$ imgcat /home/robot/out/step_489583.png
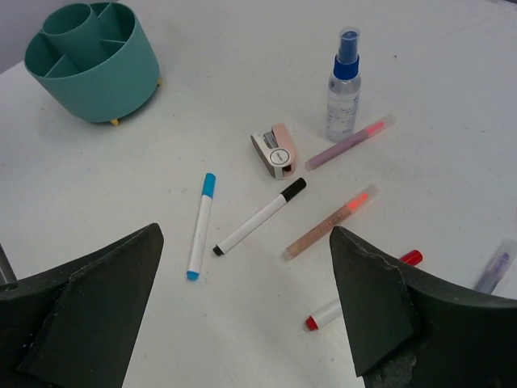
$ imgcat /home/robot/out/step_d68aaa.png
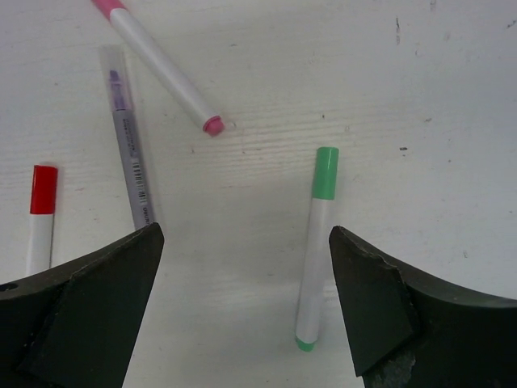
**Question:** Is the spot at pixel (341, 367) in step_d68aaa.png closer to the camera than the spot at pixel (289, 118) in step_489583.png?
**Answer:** Yes

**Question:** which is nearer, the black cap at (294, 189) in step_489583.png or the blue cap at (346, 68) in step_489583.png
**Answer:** The blue cap

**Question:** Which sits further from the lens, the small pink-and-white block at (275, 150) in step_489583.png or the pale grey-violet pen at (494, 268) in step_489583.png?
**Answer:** The small pink-and-white block

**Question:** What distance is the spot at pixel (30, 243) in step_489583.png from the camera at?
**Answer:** 37.2 cm

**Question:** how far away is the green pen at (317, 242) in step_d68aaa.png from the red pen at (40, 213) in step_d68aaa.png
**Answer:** 17.3 cm

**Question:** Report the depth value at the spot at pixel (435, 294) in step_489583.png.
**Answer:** 7.2 cm

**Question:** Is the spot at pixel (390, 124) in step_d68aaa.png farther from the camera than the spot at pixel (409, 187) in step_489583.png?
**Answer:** No

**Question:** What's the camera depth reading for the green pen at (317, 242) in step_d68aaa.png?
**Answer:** 19.2 cm

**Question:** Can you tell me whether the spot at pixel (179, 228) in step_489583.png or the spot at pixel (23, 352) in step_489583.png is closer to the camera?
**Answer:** The spot at pixel (23, 352) in step_489583.png

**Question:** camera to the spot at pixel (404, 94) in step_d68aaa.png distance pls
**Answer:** 18.4 cm

